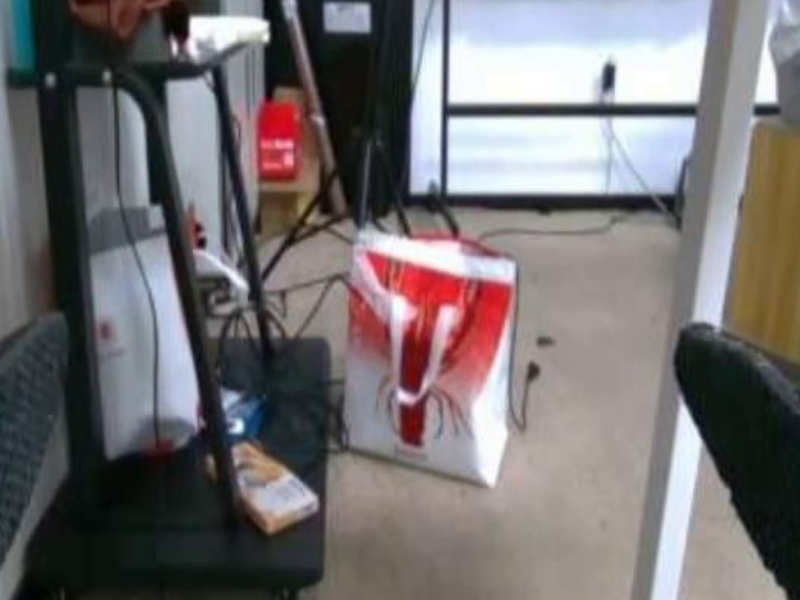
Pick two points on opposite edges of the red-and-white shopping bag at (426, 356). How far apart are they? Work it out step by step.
Physical size ≈ 28.7 cm
Edges: (347, 352), (512, 361)
Size in pixels = √((512 - 347)² + (361 - 352)²) = 165 px
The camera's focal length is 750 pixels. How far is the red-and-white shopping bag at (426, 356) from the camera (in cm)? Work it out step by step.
Depth = focal length × physical size / size in pixels = 750 × 28.7 / 165 = 130.5 cm
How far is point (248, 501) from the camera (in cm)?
108.0
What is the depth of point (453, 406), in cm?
127.2
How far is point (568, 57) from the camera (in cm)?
272.9
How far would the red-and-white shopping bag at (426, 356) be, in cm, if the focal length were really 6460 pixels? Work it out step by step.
Depth = focal length × physical size / size in pixels = 6460 × 28.7 / 165 = 1123.6 cm
